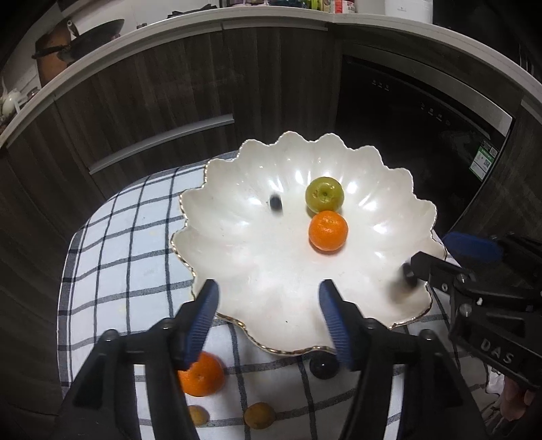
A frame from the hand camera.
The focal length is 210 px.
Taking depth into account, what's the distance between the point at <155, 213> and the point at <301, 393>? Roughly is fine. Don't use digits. Three hundred six millimetres.
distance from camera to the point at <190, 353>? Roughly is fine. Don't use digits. Sixty-five millimetres.
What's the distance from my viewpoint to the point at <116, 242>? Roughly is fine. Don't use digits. Two hundred fifty-five millimetres.
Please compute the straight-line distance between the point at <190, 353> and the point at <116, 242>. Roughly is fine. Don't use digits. Two hundred seventy-nine millimetres.
